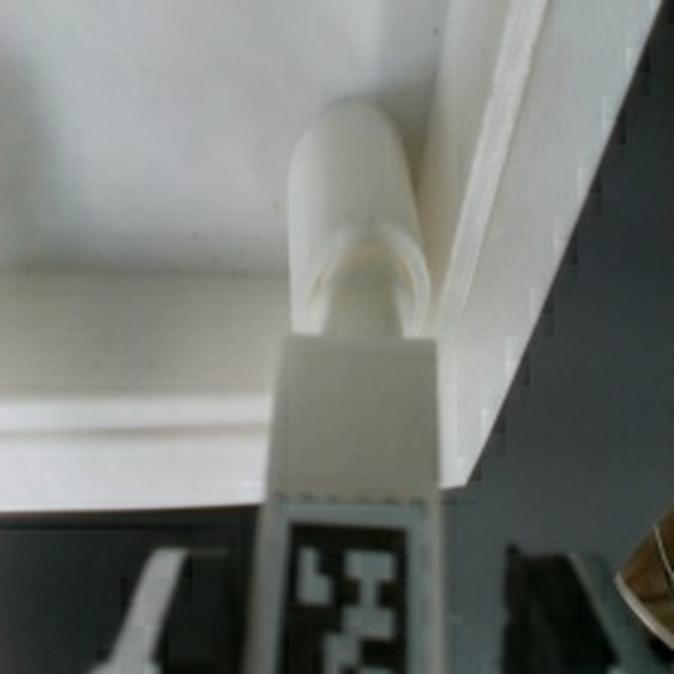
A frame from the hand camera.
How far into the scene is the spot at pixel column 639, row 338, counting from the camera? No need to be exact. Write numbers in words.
Seven inches.

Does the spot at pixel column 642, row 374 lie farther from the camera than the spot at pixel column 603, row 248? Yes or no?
Yes.

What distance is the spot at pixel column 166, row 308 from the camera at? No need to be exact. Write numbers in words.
Five inches.

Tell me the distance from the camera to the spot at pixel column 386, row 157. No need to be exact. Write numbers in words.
Five inches.

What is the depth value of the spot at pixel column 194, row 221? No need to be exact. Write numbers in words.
Five inches.

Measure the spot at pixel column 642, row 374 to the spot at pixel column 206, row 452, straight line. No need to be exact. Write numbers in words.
Seven inches.

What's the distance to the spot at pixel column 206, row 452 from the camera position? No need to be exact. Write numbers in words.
Five inches.

